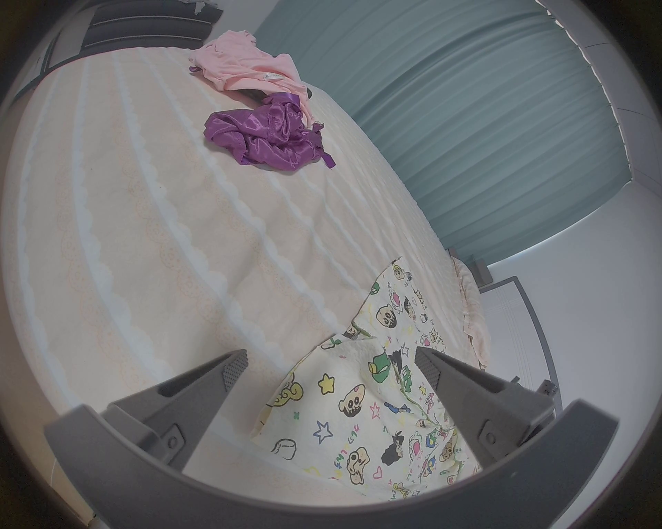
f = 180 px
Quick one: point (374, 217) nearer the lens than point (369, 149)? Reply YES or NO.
YES
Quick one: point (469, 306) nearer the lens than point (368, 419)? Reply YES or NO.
NO
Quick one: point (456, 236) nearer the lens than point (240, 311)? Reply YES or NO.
NO
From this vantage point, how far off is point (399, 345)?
0.276 metres
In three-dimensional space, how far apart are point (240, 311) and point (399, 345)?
0.256 metres
